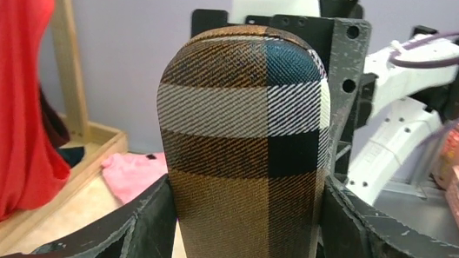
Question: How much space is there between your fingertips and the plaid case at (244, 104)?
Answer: About 5cm.

